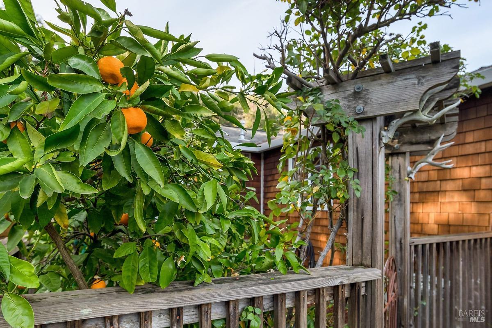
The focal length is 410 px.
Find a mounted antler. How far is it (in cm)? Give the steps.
Location: (416, 117)
Endpoints: (381, 133), (460, 101)
Size in the image = √((460 − 381)² + (133 − 101)²) = 85 px
True size ≈ 44.2 cm
Distance from the camera = focal length × true size ÷ size in the image = 410 × 44.2 ÷ 85 = 213.2 cm
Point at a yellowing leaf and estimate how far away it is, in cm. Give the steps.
Location: (207, 159)
Endpoints: (191, 150), (221, 167)
Size in the image = √((221 − 191)² + (167 − 150)²) = 34 px
True size ≈ 9.3 cm
Distance from the camera = focal length × true size ÷ size in the image = 410 × 9.3 ÷ 34 = 112.1 cm
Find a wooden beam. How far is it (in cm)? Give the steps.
Location: (386, 91)
Endpoints: (290, 107), (456, 73)
Size in the image = √((456 − 290)² + (107 − 73)²) = 169 px
True size ≈ 74.6 cm
Distance from the camera = focal length × true size ÷ size in the image = 410 × 74.6 ÷ 169 = 181.0 cm
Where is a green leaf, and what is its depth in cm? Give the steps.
Location: (75, 83)
Endpoints: (47, 78), (103, 86)
Size in the image = √((103 − 47)² + (86 − 78)²) = 57 px
True size ≈ 11.8 cm
Distance from the camera = focal length × true size ÷ size in the image = 410 × 11.8 ÷ 57 = 84.9 cm
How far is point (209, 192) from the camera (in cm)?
105.3
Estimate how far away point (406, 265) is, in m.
3.06
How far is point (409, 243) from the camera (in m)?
3.09
